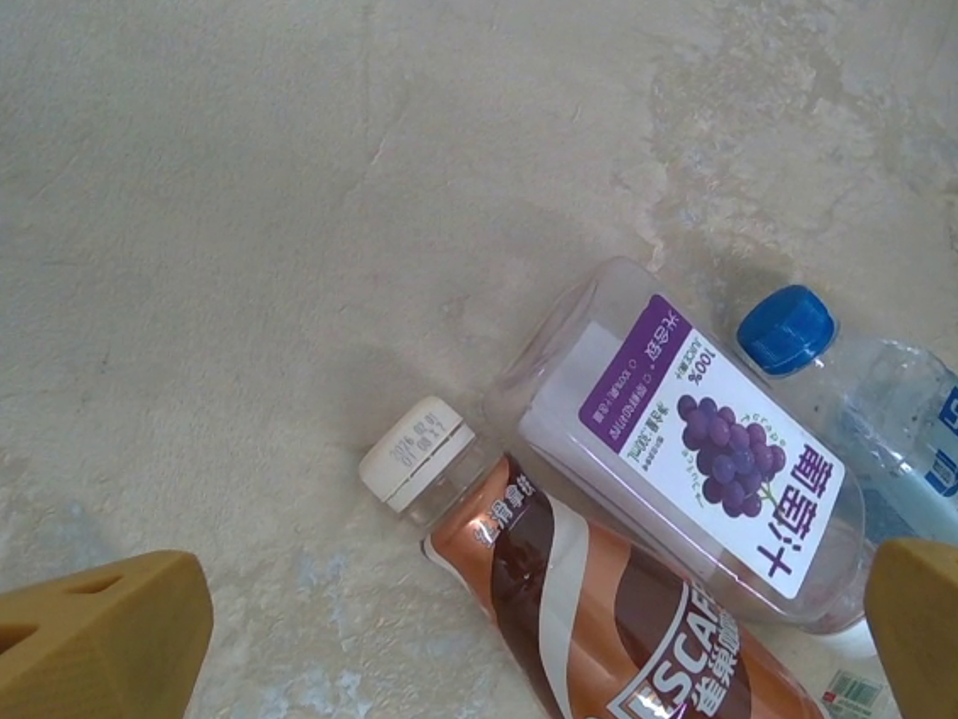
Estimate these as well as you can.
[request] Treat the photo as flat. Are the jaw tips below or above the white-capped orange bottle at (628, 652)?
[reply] above
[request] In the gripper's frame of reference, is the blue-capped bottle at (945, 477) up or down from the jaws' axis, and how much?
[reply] down 7.2 centimetres
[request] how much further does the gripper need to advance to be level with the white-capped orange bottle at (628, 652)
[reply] 4.5 centimetres
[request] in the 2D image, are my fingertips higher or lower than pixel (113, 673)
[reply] higher
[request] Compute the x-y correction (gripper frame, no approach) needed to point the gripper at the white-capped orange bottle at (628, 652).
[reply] right 2.5 centimetres / down 7.3 centimetres
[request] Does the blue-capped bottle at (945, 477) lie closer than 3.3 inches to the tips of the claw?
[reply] no
